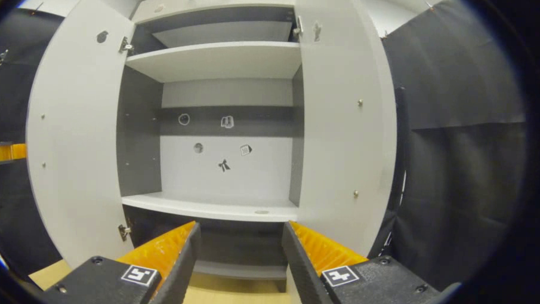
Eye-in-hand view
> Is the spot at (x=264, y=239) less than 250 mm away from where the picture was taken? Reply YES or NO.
NO
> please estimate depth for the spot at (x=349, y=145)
I'd estimate 203 mm.
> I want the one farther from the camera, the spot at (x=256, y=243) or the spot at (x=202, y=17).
I'd go with the spot at (x=256, y=243).
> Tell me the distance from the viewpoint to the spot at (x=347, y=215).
I'd estimate 190 mm.
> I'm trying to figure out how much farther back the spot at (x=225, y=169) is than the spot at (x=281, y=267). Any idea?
by 179 mm
